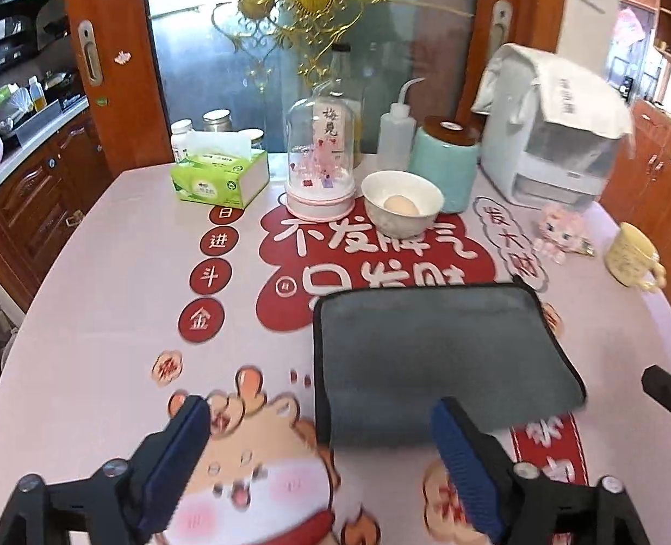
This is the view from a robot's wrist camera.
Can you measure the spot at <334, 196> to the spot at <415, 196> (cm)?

11.7

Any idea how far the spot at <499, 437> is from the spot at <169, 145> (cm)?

73.9

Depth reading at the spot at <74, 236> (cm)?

45.9

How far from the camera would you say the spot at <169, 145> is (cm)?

60.0

